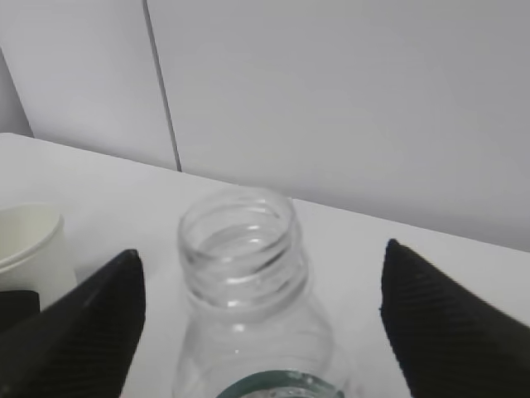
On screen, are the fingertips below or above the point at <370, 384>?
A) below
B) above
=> B) above
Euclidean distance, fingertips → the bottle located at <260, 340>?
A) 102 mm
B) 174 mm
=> B) 174 mm
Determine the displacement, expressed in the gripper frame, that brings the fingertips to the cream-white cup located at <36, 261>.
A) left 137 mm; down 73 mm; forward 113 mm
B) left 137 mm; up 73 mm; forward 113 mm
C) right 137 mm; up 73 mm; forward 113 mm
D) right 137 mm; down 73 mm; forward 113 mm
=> A) left 137 mm; down 73 mm; forward 113 mm
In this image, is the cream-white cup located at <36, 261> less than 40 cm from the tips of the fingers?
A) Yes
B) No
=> A) Yes
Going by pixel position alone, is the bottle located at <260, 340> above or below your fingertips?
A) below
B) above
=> A) below
